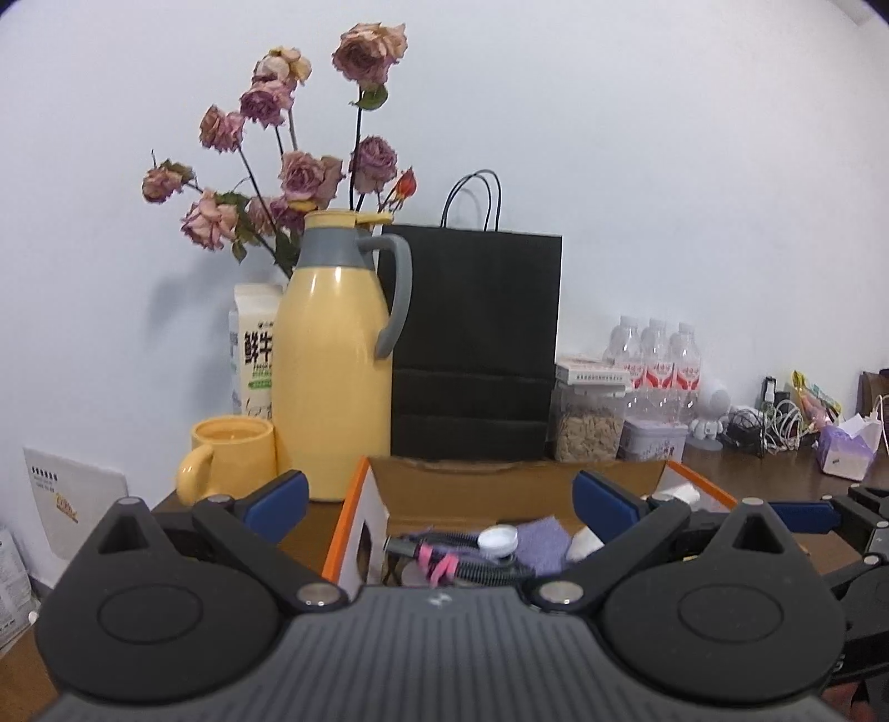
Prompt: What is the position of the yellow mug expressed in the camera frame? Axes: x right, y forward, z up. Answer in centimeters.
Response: (-21.2, 37.1, -8.9)

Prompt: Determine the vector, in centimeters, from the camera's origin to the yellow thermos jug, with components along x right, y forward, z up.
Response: (-10.4, 40.6, 3.7)

